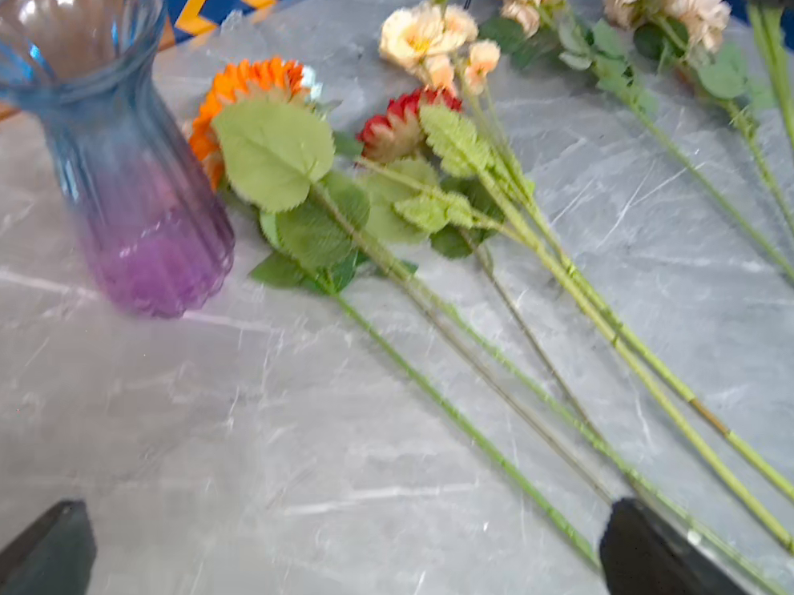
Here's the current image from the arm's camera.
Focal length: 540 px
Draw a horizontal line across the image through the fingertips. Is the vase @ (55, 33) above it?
yes
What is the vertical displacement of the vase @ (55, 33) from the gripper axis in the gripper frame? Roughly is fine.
4 cm up
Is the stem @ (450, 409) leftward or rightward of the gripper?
right
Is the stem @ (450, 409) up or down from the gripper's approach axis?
down
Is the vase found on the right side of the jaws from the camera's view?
no
